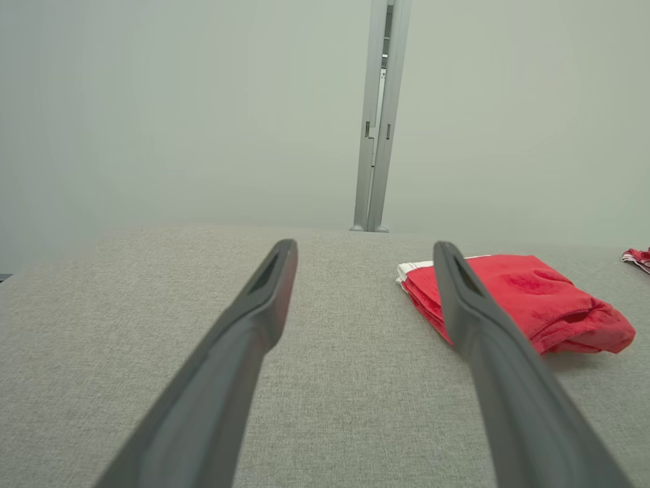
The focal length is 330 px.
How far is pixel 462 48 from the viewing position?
0.682 metres

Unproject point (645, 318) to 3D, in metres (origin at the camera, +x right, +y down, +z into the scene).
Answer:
(0.371, 0.087, 0.342)

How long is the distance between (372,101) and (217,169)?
1.318 ft

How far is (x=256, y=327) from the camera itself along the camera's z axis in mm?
76

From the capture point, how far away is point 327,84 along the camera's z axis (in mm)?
721

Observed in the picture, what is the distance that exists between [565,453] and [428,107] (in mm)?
801

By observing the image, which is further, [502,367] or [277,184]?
[277,184]

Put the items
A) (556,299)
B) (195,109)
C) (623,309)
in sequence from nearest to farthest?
(556,299) → (623,309) → (195,109)

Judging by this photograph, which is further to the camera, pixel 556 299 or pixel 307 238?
pixel 307 238

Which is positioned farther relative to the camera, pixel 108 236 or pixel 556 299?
pixel 108 236

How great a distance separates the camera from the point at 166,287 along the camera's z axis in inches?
14.80

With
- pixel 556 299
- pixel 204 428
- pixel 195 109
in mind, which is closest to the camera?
pixel 204 428

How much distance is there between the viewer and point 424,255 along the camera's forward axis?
0.456 meters

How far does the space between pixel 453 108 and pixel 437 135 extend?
7.1 centimetres

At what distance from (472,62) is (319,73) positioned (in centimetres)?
34.5

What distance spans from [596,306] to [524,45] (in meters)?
0.690

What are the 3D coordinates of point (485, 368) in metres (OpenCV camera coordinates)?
(0.035, 0.027, 0.070)

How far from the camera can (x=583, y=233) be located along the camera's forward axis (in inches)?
35.01

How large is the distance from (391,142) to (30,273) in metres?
0.688

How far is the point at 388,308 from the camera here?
1.130 feet

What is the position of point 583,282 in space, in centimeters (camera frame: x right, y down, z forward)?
(34.2, 5.2, 40.5)

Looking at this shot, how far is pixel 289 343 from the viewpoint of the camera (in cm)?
30.3

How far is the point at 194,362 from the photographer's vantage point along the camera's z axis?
2.60 inches
